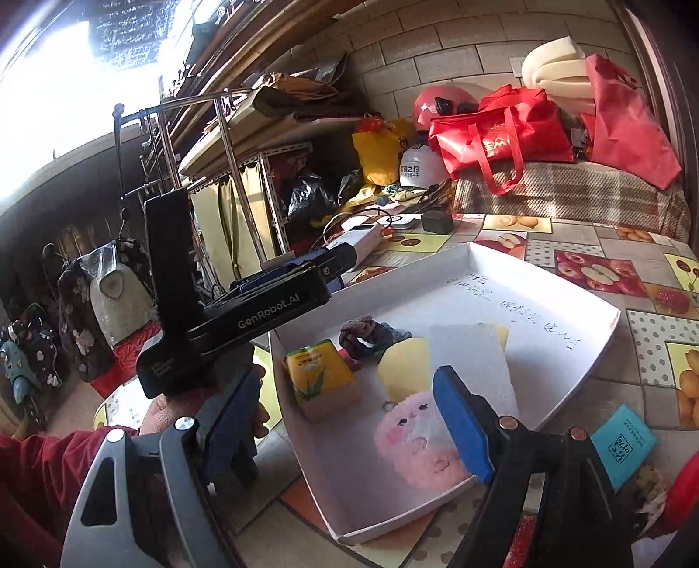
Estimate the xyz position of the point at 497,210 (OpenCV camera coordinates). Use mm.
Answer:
(423, -240, 643)

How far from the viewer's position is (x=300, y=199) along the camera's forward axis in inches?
41.51

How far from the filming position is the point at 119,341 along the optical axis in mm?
1103

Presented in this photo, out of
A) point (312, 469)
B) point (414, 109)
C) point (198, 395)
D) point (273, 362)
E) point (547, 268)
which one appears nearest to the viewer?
point (198, 395)

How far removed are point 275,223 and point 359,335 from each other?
97.8 centimetres

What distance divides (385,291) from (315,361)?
146 millimetres

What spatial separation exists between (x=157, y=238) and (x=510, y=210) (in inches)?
30.31

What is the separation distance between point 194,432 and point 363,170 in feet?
3.394

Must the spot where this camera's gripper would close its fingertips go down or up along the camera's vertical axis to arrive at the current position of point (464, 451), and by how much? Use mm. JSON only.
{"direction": "down", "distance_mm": 18}

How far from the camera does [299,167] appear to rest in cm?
113.6

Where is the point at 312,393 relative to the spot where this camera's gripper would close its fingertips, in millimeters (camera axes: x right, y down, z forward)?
(-28, 42, 78)

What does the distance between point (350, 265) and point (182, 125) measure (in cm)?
204.8

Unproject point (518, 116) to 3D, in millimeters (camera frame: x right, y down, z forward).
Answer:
(429, -446, 455)

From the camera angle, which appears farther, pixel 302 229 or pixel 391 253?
pixel 302 229

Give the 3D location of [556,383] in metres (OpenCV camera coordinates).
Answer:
(0.181, 0.075, 0.171)

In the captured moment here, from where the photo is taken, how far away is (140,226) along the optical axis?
191.5 cm

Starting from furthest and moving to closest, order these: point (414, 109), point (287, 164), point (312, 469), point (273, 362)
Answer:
point (287, 164) > point (414, 109) > point (273, 362) > point (312, 469)

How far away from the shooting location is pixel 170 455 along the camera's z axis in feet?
0.179

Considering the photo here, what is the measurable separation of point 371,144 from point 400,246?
0.538m

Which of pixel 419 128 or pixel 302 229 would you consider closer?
pixel 419 128

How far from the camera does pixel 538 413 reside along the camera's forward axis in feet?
0.513

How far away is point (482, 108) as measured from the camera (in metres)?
0.571

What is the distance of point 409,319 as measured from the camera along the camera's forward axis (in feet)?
1.012

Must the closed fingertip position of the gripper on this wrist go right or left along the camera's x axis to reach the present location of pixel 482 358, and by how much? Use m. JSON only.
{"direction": "right", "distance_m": 0.090}

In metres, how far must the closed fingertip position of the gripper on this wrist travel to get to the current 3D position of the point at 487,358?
0.097

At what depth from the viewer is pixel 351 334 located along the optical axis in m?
0.266

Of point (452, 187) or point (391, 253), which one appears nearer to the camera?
point (391, 253)
